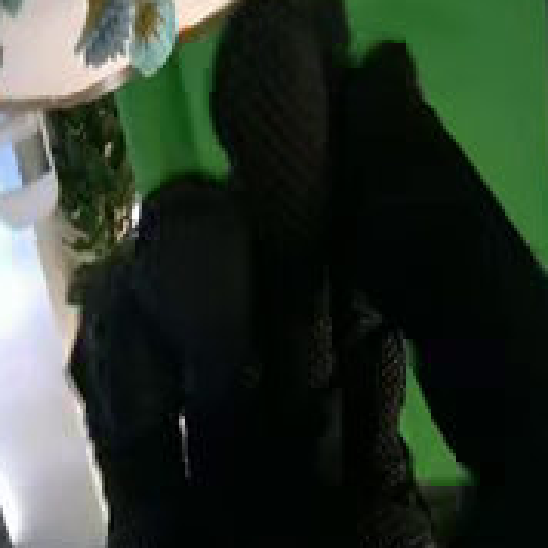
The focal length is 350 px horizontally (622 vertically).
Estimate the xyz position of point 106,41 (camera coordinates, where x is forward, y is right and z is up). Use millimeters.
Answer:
(185, -91, 71)

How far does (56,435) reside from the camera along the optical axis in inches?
108.71

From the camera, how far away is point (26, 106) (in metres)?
0.338

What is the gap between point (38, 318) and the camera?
2600 mm

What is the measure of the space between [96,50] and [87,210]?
3.120 metres

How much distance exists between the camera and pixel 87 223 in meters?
2.935

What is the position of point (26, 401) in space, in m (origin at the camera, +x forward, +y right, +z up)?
(2.723, -2.020, -0.584)

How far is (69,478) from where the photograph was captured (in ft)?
9.267

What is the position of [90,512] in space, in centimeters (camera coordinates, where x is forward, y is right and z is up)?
(286.8, -156.5, -114.5)

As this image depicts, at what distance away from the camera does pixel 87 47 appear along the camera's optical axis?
0.186 m

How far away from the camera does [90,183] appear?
2.857 metres

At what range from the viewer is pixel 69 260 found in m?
2.831

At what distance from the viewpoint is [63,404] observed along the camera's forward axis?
8.905 feet
